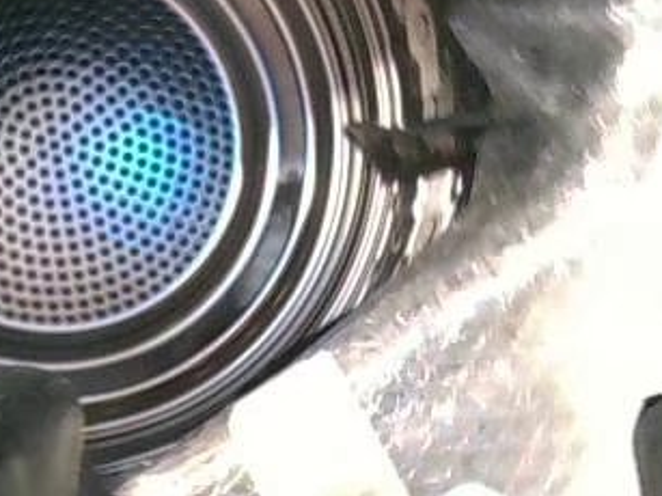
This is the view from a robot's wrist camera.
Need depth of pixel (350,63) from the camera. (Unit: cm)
73.9
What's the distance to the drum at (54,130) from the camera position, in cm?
73.6
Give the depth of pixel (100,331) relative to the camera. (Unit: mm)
737
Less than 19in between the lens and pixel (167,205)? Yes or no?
no
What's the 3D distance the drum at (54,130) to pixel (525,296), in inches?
23.5
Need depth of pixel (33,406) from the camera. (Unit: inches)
3.3
